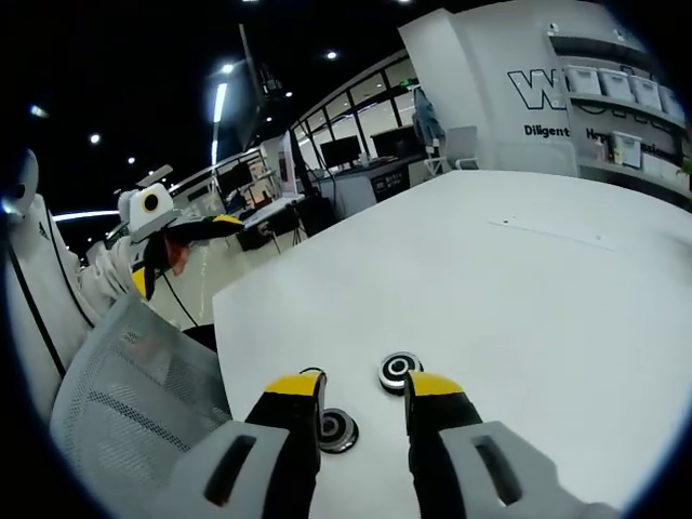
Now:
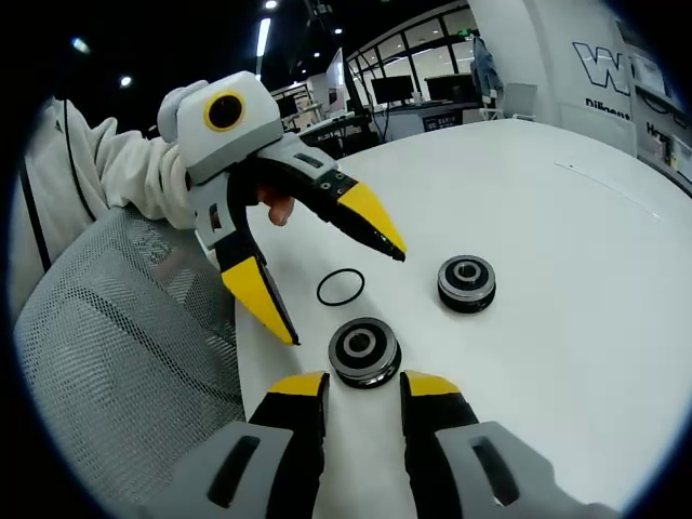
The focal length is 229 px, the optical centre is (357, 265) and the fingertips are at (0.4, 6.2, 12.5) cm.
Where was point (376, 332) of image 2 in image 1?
[338, 419]
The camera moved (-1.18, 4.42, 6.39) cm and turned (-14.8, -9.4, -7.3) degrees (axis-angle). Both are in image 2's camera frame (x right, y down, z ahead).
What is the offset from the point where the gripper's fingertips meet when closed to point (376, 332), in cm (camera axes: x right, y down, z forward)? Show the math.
Same point in image 1: (338, 419)
Lens distortion: too large to triangulate
Depth ≈ 13.1 cm
Right of the camera ≈ 1.1 cm
Down from the camera ≈ 4.0 cm
From the fingertips = (right, down, depth) − fingertips = (1.1, 4.0, 13.1) − (0.4, 6.2, 12.5) = (0.7, -2.2, 0.6) cm
Between the fingers? no
